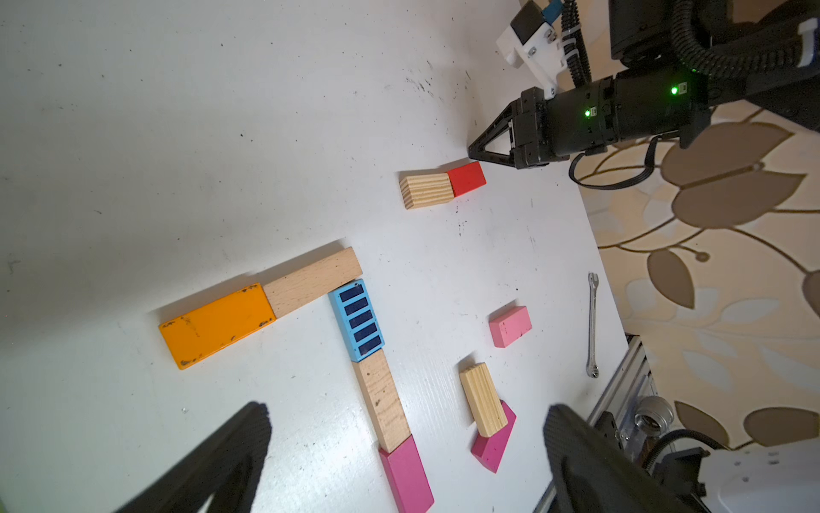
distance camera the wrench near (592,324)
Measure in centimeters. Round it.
47 cm
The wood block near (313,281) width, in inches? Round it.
1 in
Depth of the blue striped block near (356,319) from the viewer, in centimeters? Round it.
23 cm
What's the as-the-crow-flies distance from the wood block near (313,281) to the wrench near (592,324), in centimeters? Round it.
46 cm
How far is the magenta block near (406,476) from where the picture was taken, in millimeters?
236 mm
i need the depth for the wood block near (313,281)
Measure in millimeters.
219 mm
